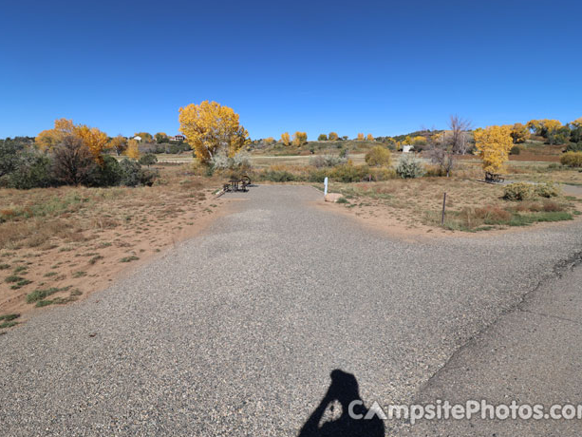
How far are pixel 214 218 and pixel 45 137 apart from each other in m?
72.7

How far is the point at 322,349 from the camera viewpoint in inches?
151

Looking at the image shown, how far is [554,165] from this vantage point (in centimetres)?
4341

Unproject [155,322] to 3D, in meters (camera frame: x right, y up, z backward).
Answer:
(-2.12, -1.61, -4.50)

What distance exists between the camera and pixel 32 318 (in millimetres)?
4642

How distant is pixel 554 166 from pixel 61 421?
185 feet

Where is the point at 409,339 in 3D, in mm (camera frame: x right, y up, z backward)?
(1592, -1637, -4081)

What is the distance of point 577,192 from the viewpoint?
19605 millimetres

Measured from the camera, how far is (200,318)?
15.2 ft

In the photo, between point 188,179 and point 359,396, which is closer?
point 359,396

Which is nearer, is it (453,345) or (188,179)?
(453,345)

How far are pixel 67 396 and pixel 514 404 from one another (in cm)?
450

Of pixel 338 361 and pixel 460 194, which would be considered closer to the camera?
pixel 338 361

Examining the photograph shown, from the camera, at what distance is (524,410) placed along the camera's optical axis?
115 inches

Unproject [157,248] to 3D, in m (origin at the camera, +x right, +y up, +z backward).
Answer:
(-3.93, -0.87, -8.47)

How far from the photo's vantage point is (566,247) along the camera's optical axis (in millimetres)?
8208

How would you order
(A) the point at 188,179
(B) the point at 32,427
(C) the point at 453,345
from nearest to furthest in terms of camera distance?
(B) the point at 32,427 < (C) the point at 453,345 < (A) the point at 188,179

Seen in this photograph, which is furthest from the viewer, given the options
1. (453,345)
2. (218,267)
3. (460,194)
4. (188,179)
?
(188,179)

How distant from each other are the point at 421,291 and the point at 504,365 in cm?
210

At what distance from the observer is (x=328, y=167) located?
1428 inches

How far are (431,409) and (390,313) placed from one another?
189 cm

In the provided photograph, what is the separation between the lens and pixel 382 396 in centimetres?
310

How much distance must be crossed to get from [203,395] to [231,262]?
427 cm
